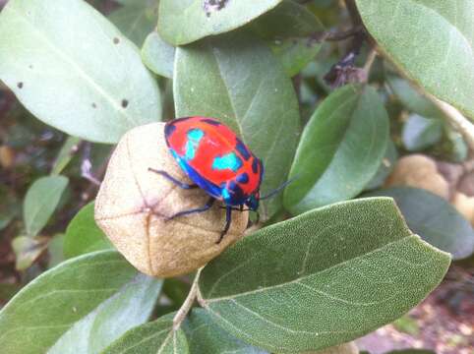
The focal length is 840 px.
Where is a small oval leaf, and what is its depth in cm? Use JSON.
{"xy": [338, 149], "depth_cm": 15.9}
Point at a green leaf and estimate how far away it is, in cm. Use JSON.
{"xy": [243, 100], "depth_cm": 14.8}
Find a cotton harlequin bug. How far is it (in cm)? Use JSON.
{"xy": [214, 164], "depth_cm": 12.8}
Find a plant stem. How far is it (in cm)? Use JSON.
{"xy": [187, 302], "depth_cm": 13.8}
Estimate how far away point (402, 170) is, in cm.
20.8
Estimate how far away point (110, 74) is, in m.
0.155
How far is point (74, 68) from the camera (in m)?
0.153
